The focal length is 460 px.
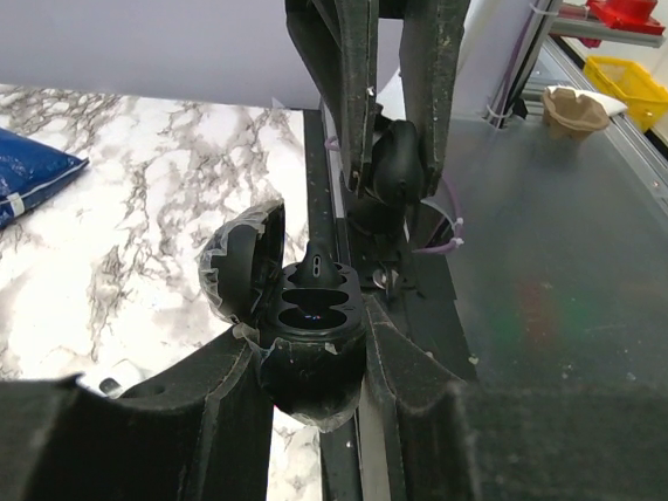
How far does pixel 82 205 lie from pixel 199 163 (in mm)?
150

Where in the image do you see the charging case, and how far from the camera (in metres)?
(312,337), 0.092 metres

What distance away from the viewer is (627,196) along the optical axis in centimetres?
69.4

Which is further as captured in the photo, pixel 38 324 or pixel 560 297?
pixel 560 297

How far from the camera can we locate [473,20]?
1.348ft

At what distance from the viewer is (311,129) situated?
68.7cm

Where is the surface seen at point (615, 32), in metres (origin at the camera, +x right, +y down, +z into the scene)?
(0.707, -0.547, 1.129)

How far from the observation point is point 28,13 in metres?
0.623

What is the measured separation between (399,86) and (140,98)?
420mm

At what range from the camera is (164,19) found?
2.099 ft

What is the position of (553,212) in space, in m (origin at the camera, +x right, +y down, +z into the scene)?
(0.310, -0.054, 0.639)

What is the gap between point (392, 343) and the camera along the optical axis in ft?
0.333

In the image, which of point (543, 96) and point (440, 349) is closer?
point (440, 349)

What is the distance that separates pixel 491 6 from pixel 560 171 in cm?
38.0

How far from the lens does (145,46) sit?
2.182 ft

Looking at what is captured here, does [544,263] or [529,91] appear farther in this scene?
[529,91]

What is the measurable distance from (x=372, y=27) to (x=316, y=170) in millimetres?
516

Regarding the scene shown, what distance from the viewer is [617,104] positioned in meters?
0.833
